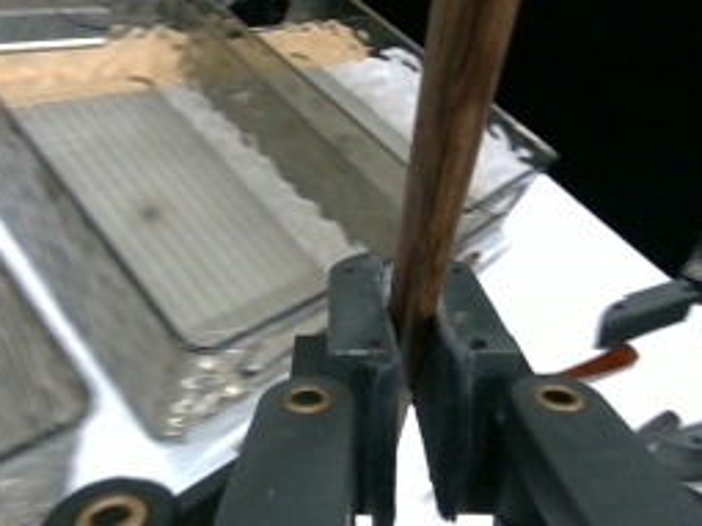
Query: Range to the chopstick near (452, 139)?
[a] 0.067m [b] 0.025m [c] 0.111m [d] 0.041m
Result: a
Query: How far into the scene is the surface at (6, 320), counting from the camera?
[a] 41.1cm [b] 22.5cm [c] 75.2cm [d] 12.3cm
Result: b
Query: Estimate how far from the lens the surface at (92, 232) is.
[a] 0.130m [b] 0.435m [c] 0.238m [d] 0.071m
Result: c
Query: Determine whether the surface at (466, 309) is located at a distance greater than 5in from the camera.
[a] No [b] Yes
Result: a
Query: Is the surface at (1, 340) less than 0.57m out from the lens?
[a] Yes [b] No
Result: a
